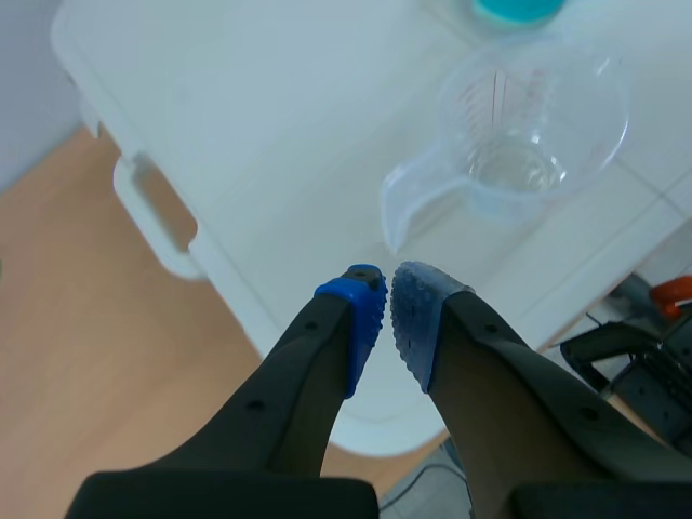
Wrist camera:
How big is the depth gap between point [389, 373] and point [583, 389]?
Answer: 8.3 inches
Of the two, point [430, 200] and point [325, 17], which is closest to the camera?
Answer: point [430, 200]
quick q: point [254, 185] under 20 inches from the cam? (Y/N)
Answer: Y
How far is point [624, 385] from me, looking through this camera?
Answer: 16.4 inches
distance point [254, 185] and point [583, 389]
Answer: 11.8 inches
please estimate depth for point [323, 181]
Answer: 12.8 inches
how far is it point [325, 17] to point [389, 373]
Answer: 11.9 inches
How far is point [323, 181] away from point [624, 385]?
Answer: 14.1 inches
